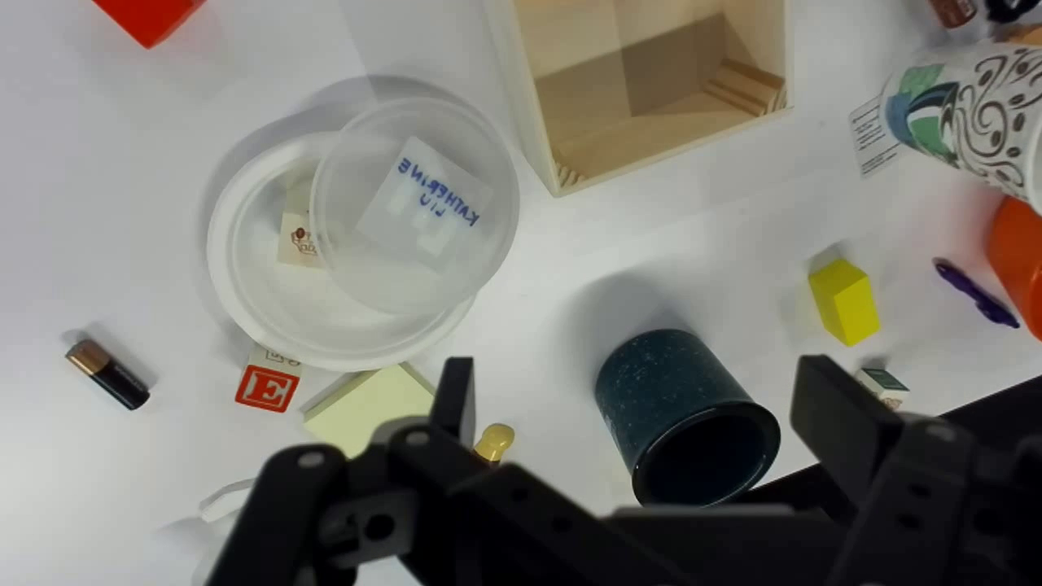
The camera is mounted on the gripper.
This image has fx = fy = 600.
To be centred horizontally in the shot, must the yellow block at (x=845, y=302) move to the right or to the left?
Left

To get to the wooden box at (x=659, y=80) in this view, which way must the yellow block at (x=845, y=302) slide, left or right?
Left

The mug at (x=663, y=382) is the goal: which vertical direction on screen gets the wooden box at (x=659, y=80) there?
Down

